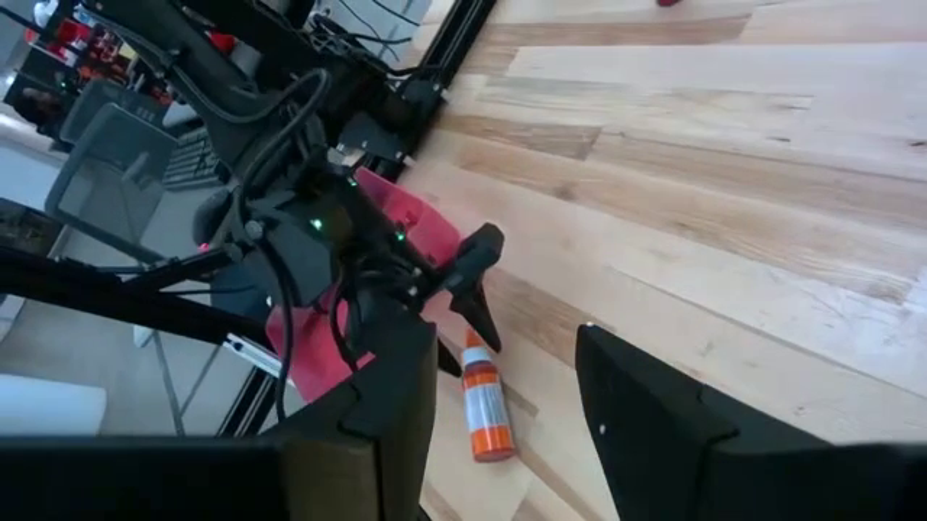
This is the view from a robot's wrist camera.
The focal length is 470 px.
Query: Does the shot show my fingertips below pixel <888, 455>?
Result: No.
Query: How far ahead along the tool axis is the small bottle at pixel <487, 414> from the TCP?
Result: Roughly 22.8 cm ahead of the tips.
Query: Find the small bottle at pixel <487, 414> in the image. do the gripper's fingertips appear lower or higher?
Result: In the image, the gripper's fingertips appear higher than the small bottle at pixel <487, 414>.
